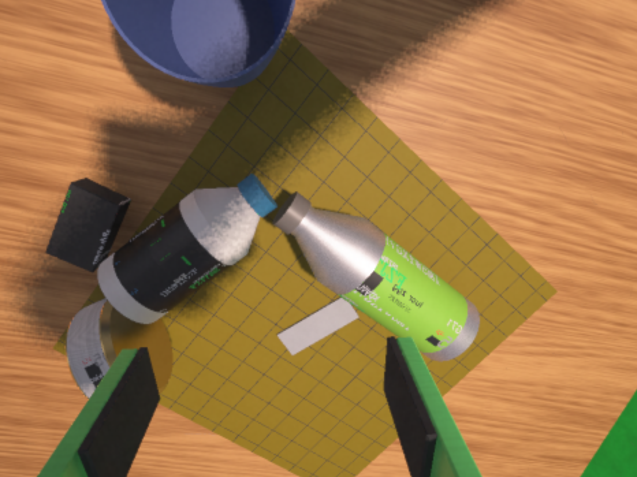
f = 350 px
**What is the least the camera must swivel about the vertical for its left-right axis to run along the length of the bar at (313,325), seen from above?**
31°

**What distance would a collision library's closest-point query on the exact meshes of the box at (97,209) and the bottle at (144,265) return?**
6 millimetres

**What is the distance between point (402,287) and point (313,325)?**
104 millimetres

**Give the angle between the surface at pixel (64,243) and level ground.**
0°

